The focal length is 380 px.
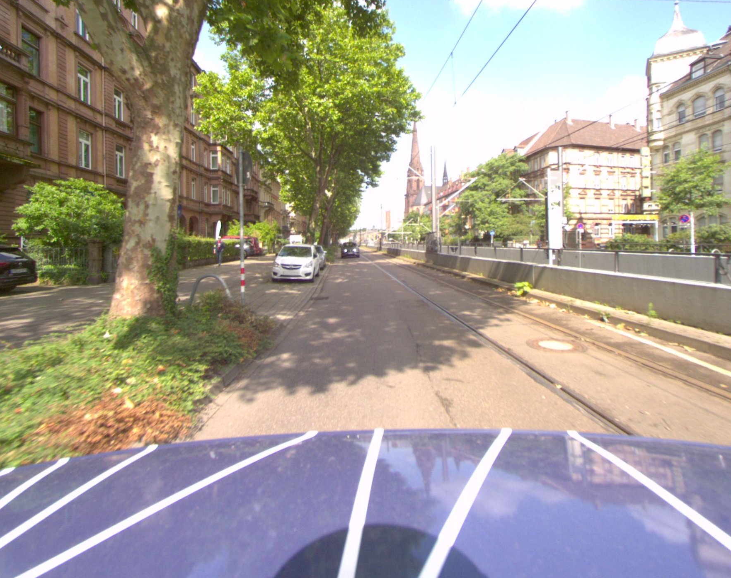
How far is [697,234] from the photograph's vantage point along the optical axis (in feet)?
87.2

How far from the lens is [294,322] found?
330 inches

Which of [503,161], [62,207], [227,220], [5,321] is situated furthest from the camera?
[503,161]

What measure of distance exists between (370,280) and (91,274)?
9.95 metres

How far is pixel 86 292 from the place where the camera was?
1233 centimetres

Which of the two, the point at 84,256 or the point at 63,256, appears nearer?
the point at 84,256

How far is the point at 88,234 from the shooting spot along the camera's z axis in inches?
525

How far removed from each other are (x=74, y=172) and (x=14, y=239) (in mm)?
5559

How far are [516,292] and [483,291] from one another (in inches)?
107

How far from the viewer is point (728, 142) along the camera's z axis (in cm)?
2898

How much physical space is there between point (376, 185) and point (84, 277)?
33.8m

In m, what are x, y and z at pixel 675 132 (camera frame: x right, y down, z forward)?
(29.93, -15.01, 33.58)

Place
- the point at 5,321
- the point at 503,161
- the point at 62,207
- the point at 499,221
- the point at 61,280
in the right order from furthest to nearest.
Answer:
the point at 503,161
the point at 499,221
the point at 62,207
the point at 61,280
the point at 5,321

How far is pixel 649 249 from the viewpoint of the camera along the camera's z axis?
103ft

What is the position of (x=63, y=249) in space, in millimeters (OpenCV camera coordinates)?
(-12590, -1695, 16197)

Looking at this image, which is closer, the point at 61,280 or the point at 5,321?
the point at 5,321

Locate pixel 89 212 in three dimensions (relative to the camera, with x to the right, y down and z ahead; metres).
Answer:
(-10.57, -3.00, 14.67)

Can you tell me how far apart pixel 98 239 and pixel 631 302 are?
15582 mm

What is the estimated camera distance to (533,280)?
10.2m

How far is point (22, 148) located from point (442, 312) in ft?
59.8

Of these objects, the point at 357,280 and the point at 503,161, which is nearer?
the point at 357,280

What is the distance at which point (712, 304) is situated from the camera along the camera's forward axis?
5162 millimetres

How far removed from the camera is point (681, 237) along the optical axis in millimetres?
28261
